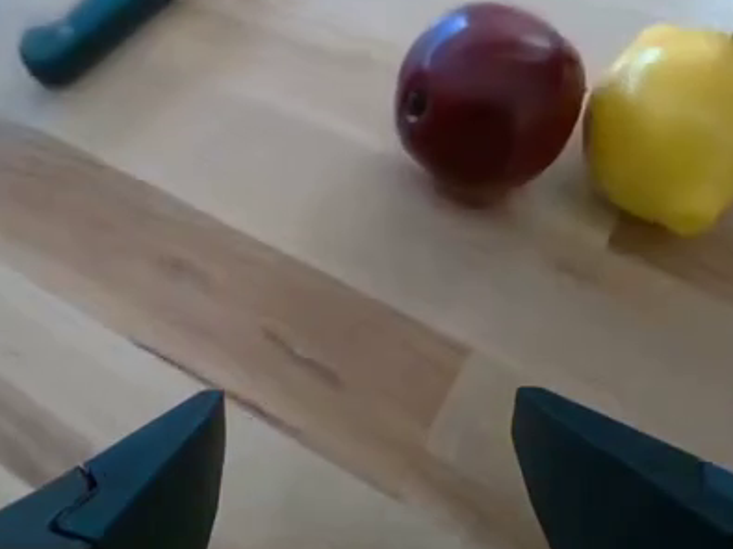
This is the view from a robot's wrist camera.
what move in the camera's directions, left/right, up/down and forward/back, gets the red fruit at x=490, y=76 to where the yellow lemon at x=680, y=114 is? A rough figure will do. Right: 2 in, then down: 0 in, then back: 0 in
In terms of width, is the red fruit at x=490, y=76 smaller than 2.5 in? Yep
